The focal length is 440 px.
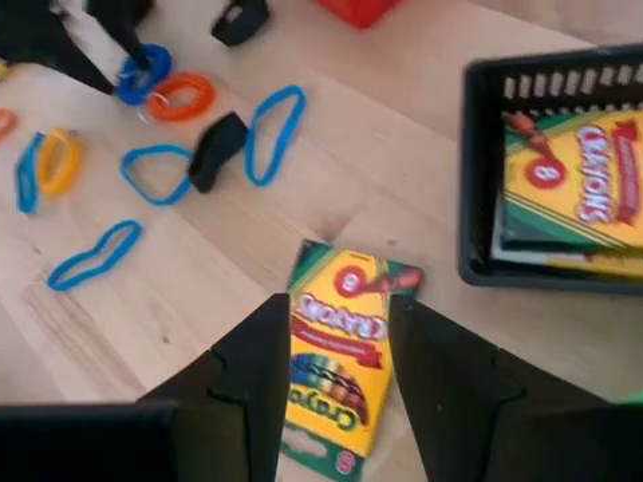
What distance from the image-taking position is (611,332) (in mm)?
208

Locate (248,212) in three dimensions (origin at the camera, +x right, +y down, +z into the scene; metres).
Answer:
(-0.049, -0.019, 0.286)

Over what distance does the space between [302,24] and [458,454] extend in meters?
0.328

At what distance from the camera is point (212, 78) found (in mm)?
338

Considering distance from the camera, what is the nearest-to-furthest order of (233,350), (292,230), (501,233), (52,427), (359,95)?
(52,427) < (233,350) < (501,233) < (292,230) < (359,95)

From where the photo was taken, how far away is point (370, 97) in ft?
0.952

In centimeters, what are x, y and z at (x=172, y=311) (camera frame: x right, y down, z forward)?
(-9.7, 4.5, 27.7)

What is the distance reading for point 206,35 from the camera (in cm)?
35.6

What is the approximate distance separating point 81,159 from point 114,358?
0.172 metres

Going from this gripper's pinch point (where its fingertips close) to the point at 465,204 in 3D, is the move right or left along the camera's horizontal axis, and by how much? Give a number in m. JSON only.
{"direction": "right", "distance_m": 0.057}

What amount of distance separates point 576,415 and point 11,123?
0.483m

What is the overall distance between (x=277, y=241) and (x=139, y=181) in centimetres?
12.9

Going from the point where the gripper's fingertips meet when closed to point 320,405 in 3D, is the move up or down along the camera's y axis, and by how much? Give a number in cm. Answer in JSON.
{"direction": "down", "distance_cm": 6.5}

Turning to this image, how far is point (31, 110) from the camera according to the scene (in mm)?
390

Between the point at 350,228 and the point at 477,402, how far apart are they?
0.199 meters

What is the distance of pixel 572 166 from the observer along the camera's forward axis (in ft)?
0.702

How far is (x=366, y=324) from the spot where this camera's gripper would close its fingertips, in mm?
123

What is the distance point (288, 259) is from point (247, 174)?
70mm

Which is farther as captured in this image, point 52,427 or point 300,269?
point 300,269

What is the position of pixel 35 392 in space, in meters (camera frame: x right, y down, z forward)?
(-0.195, 0.103, 0.286)

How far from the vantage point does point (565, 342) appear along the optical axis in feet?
0.695

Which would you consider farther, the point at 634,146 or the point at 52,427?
the point at 634,146

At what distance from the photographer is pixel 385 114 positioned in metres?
0.282

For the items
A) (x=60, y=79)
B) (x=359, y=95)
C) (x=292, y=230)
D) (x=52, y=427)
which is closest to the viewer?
(x=52, y=427)

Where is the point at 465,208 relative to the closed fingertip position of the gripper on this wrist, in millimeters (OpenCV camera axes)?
(56, -32, 82)

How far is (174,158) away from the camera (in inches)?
12.59
